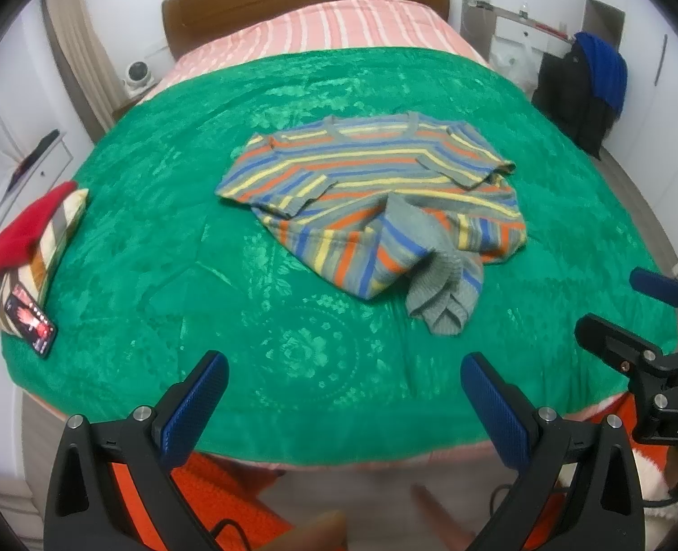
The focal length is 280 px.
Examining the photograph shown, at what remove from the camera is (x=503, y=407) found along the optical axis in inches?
3.03

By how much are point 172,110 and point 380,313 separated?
878mm

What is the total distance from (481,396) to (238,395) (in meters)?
0.26

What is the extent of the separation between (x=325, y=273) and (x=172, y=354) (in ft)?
0.73

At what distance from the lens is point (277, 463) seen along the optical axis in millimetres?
245

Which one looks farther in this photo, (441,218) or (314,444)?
(441,218)

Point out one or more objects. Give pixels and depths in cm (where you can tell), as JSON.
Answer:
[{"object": "lit phone", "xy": [32, 323]}, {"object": "green bedspread", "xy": [210, 228], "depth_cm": 38.6}, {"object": "small striped knit sweater", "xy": [372, 192], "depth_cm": 36.2}]

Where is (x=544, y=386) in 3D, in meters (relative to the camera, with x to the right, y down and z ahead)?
(0.248, 0.134, 0.253)

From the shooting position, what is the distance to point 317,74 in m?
0.65

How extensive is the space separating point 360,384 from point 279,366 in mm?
89

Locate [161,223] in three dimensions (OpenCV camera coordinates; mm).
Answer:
(-298, -87, 400)

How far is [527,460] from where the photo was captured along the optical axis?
0.179ft

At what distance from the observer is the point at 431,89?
22.20 inches

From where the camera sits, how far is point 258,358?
296mm

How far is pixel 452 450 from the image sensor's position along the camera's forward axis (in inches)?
9.49

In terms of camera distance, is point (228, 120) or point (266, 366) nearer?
point (266, 366)

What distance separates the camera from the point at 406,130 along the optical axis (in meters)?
0.45
